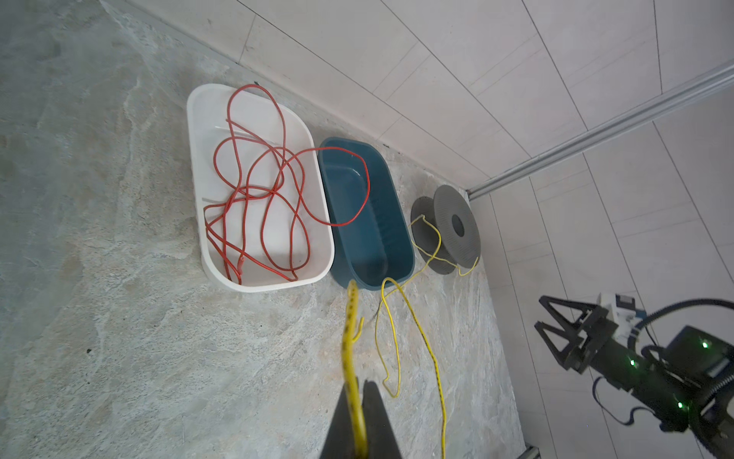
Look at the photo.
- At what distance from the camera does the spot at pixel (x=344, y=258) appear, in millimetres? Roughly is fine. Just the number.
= 374
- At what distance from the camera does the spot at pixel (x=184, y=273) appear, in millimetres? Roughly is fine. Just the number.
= 293
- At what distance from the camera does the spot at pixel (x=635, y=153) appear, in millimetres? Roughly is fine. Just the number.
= 632
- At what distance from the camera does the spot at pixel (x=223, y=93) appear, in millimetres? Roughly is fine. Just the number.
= 320
